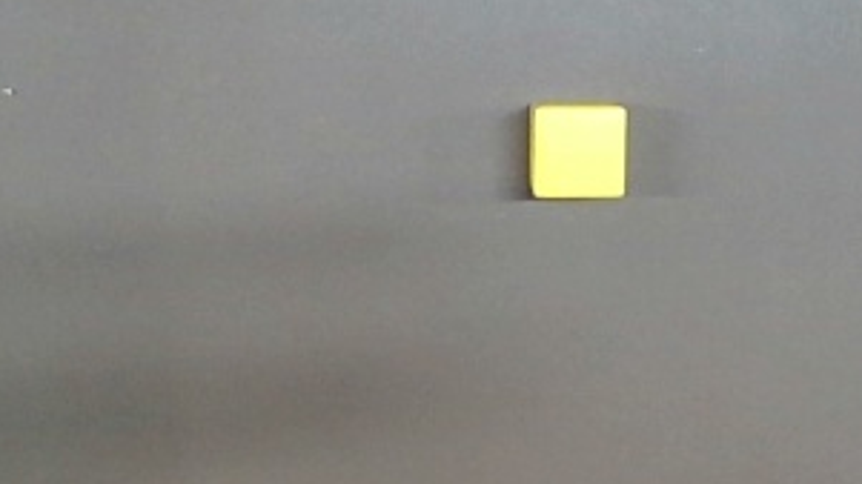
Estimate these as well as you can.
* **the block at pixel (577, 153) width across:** 0.054 meters.
